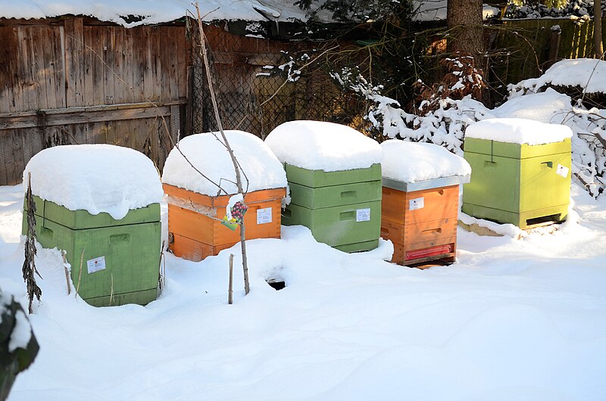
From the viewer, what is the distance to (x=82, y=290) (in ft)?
16.9

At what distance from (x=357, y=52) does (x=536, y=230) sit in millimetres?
4882

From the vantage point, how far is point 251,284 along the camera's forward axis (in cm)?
564

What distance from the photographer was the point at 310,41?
11.6 m

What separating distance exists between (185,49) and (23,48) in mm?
2278

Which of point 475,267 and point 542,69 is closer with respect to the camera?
point 475,267

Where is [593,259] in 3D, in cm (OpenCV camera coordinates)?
(286, 59, 720)

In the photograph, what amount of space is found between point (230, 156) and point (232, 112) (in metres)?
5.20

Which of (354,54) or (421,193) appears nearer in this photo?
(421,193)

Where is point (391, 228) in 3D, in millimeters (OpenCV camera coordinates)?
(849, 273, 7031)

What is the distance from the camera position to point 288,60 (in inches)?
439

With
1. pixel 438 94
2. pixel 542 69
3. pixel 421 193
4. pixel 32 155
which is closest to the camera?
pixel 421 193

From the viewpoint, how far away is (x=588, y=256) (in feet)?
24.4

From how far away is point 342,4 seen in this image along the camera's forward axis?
1126 centimetres

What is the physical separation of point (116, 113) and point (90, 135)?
17.7 inches

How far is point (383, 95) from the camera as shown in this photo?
1181cm

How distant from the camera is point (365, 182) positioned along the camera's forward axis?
6.52m

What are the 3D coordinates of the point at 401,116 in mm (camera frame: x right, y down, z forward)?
(1466, -1251, 10930)

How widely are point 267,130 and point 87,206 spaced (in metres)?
6.68

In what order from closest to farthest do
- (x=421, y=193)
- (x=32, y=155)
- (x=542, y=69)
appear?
(x=421, y=193)
(x=32, y=155)
(x=542, y=69)

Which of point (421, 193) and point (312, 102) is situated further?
point (312, 102)

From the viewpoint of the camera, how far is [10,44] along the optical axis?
8.59 metres

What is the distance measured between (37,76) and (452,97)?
19.7ft
